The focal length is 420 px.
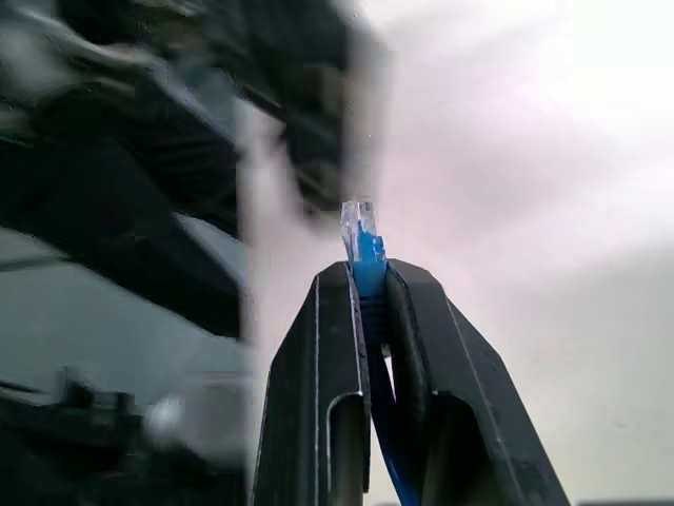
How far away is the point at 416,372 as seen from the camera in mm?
63

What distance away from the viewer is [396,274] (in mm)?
84

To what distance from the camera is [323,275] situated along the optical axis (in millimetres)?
84

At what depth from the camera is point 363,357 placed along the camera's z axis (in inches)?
2.51

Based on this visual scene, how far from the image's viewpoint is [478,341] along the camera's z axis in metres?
0.067

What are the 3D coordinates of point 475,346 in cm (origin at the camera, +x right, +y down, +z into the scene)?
(2.3, 1.5, 6.6)

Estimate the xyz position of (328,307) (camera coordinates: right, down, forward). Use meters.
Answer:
(-0.001, 0.009, 0.072)

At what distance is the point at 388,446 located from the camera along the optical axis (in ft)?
0.234

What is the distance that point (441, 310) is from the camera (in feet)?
0.233

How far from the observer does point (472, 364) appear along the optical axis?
63 millimetres
